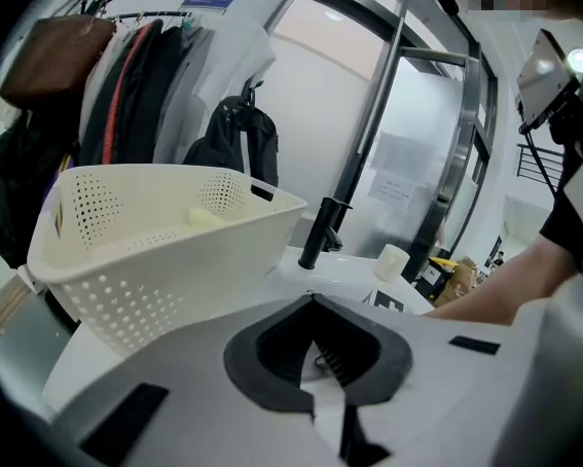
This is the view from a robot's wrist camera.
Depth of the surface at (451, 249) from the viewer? The camera is 76.2 in from the surface at (451, 249).
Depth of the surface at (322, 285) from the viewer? The camera is 14.0 in from the surface at (322, 285).
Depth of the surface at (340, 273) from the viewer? The camera is 15.8 in from the surface at (340, 273).
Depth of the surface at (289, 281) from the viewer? The camera is 13.1 in from the surface at (289, 281).
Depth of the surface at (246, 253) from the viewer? The camera is 7.4 in from the surface at (246, 253).
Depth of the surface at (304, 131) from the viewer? The camera is 36.7 in from the surface at (304, 131).
